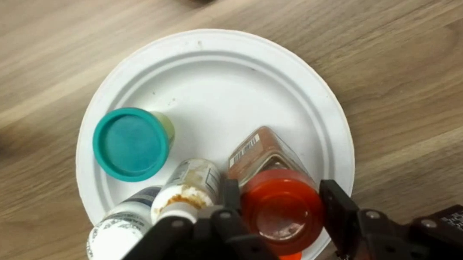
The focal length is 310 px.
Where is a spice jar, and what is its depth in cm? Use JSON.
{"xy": [283, 212], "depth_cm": 15.7}
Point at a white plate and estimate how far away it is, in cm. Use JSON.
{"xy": [230, 85], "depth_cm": 24.8}
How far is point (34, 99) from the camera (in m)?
0.265
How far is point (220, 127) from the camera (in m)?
0.258
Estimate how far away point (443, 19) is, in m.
0.226
